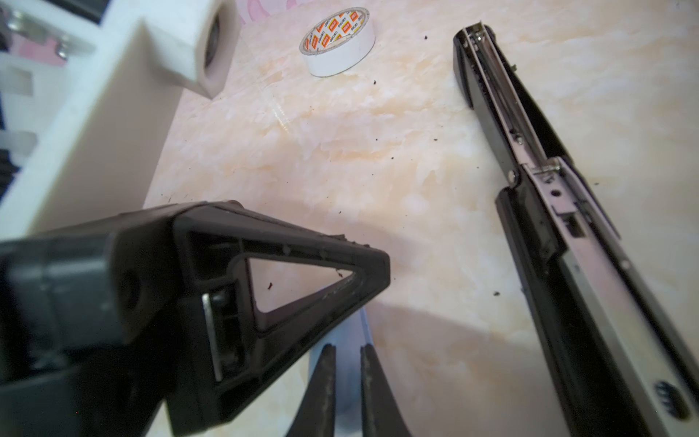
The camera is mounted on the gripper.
larger camera distance the pale bluish strip at x=346, y=385 or the surface at x=243, y=377: The pale bluish strip at x=346, y=385.
measured depth of the surface at x=600, y=67: 163 millimeters.
direct distance the pale bluish strip at x=346, y=385–the surface at x=243, y=377: 46 millimeters.
farther from viewpoint the surface at x=277, y=155 vs the stapler at x=559, y=227: The surface at x=277, y=155.
the surface at x=603, y=150 or the surface at x=583, y=356 nearer camera: The surface at x=583, y=356.
closer one (the surface at x=623, y=14, the surface at x=324, y=314): The surface at x=324, y=314.
